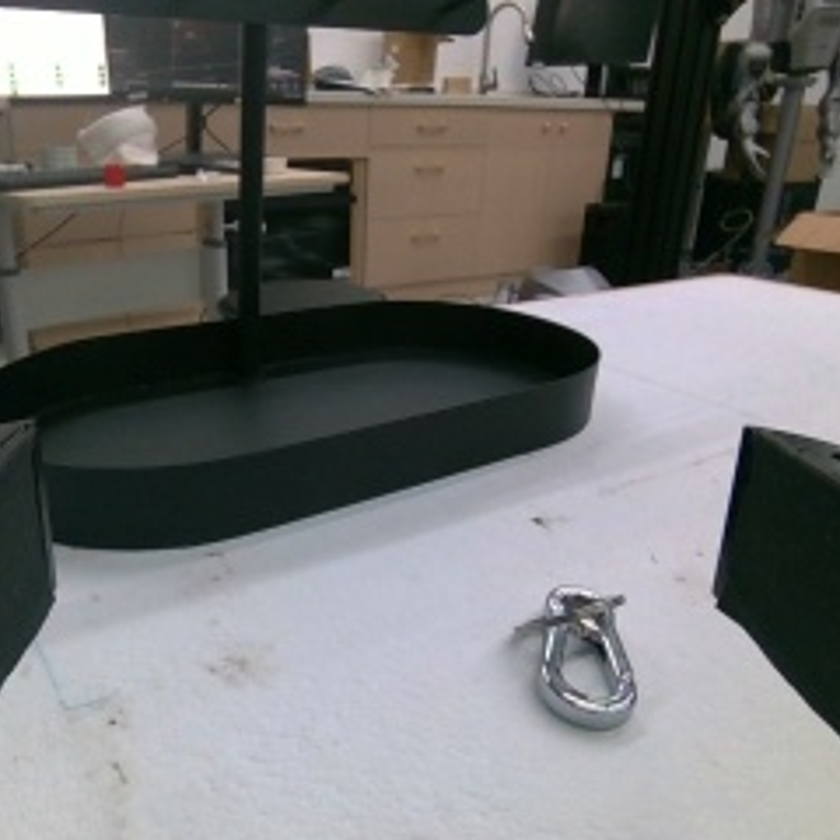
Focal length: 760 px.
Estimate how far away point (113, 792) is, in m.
0.161
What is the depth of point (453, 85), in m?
3.056
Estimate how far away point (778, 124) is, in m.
3.092
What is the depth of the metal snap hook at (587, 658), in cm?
20.0
